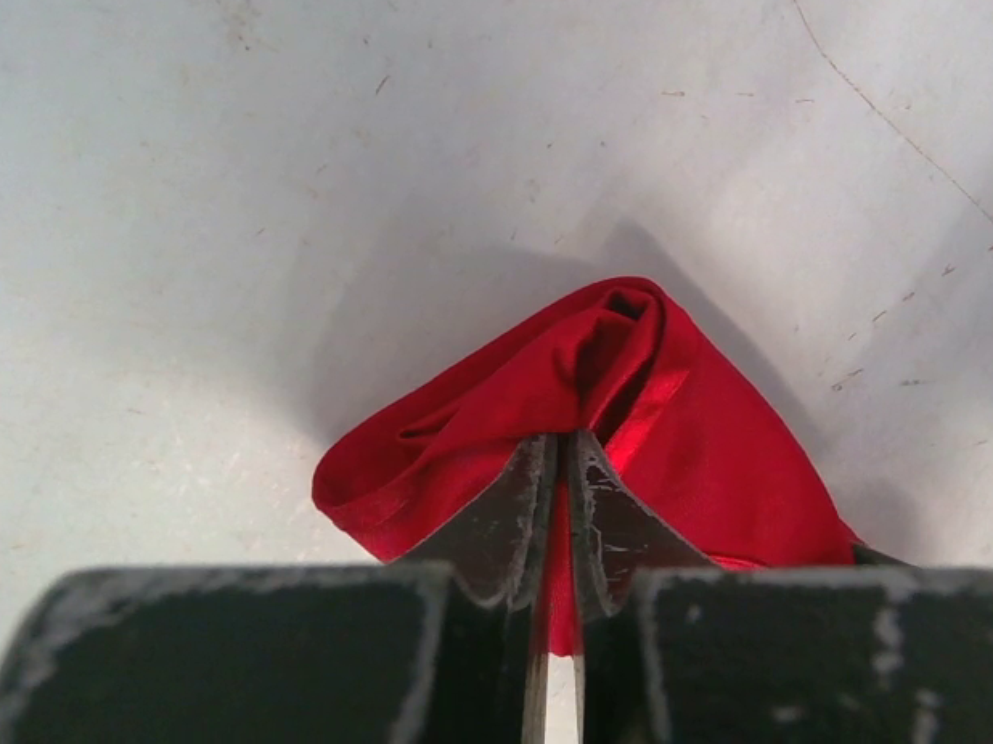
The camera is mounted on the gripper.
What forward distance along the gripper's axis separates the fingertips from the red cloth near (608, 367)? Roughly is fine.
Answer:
0.01 m more.
